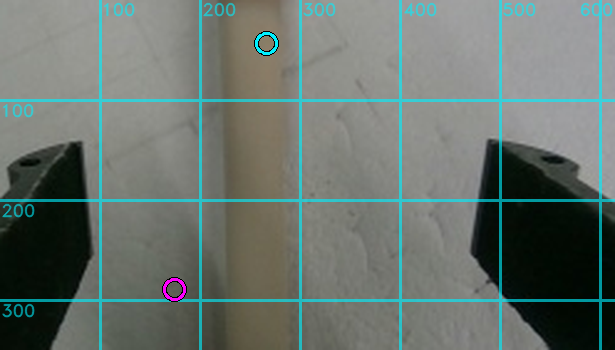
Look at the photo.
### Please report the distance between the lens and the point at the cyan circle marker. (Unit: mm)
The point at the cyan circle marker sits about 144 millimetres away.

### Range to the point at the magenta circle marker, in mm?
The point at the magenta circle marker sits about 125 millimetres away.

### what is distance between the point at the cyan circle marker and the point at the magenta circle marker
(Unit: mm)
About 68 millimetres apart.

